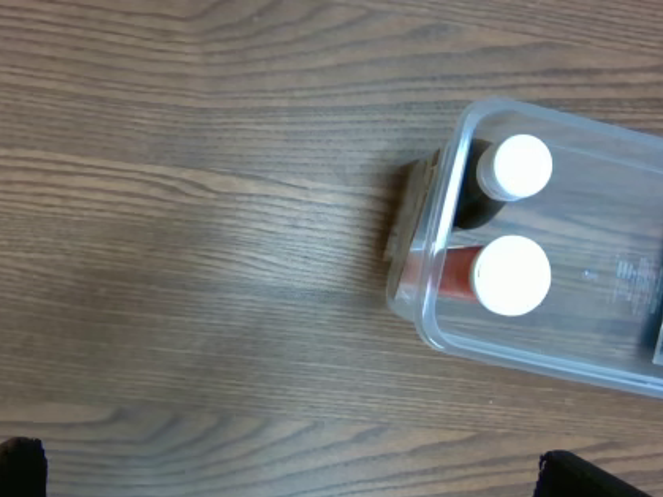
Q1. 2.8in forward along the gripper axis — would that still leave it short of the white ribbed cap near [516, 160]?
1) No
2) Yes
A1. 2

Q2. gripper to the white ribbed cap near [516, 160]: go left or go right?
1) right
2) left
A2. 1

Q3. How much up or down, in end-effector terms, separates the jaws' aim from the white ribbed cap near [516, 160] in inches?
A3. 0.8in up.

